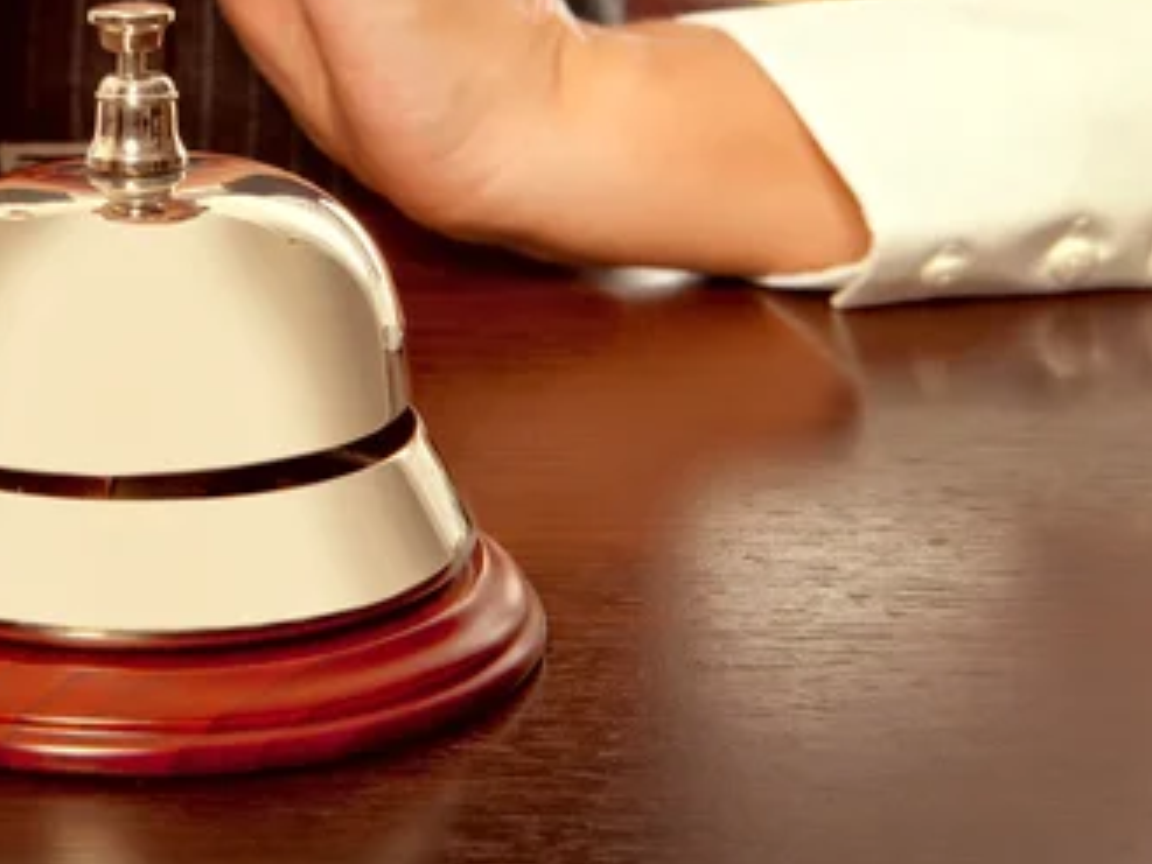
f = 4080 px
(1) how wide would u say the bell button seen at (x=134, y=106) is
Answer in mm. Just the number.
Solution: 11
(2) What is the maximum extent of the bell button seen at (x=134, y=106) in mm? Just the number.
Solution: 26
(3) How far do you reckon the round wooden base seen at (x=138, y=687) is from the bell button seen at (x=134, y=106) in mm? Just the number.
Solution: 78
